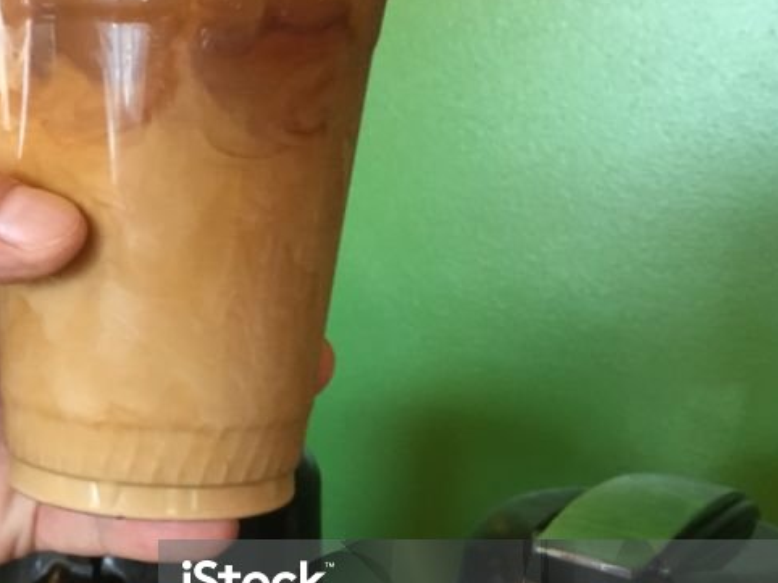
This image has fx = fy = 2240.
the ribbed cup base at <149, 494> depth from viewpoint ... 19.5 in
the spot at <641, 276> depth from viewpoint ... 25.7 in
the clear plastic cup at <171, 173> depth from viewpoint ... 18.7 in
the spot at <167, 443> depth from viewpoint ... 19.4 in
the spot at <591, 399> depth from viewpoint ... 26.1 in
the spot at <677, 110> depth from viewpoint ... 25.3 in
